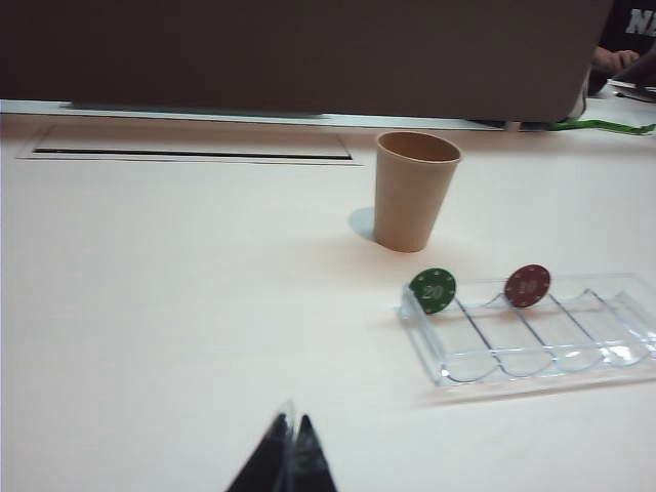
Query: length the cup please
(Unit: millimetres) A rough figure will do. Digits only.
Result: 108
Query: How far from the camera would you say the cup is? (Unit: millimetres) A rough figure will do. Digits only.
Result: 369
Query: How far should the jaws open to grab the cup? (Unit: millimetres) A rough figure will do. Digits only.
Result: 59
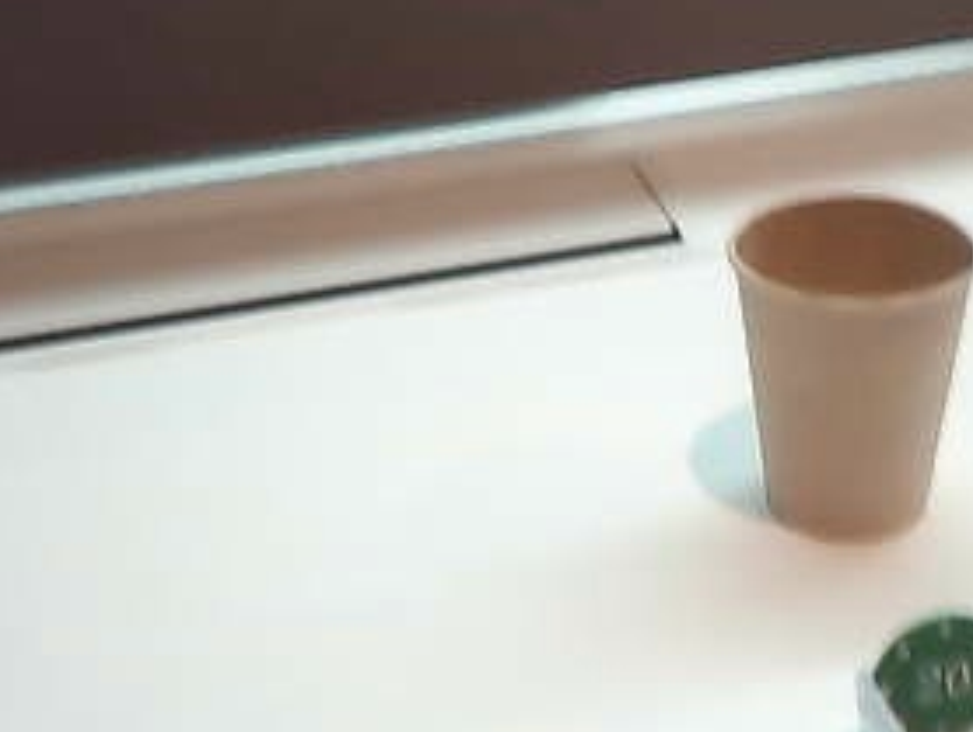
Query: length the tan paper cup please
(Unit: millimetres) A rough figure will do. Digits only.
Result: 106
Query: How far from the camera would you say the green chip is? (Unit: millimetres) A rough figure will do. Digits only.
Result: 408
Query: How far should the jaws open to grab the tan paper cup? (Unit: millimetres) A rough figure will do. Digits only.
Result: 60
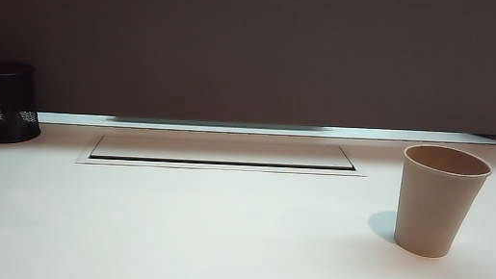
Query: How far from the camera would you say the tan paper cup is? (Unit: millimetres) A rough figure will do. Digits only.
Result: 384
